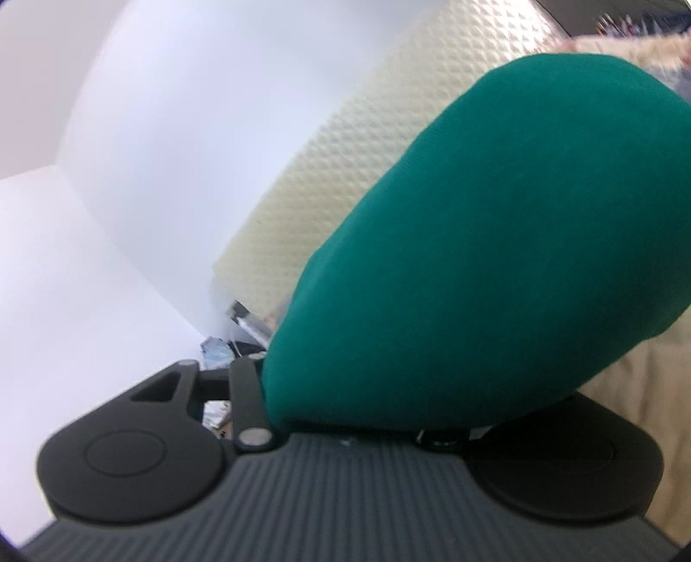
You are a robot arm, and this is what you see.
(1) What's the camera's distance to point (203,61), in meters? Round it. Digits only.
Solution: 1.15
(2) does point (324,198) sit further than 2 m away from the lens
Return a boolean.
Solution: false
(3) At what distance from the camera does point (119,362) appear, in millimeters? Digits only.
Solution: 1196
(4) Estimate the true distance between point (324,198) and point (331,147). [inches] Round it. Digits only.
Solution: 8
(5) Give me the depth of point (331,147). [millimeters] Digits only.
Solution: 1127
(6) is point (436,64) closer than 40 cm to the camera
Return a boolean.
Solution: false
